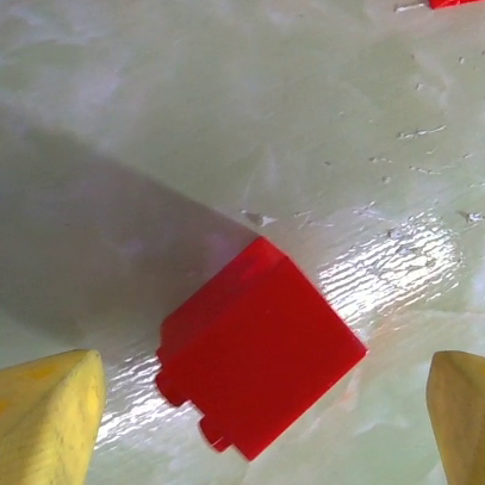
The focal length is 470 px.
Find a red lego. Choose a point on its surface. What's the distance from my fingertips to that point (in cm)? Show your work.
Where the fingertips would meet: pixel (265, 345), depth ≈ 9.5 cm
Red lego: pixel (255, 347), depth ≈ 10.6 cm
Ahead = object depth - fingertip depth = 10.6 - 9.5 = 1.1 cm
Right of the fingertips ≈ -0.2 cm
Down from the fingertips ≈ 0.4 cm
Total distance = √(ahead² + right² + down²) = √(1.1² + (-0.2)² + 0.4²) = 1.2 cm
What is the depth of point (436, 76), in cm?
14.3
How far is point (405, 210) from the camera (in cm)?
14.4
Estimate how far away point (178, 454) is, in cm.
13.6
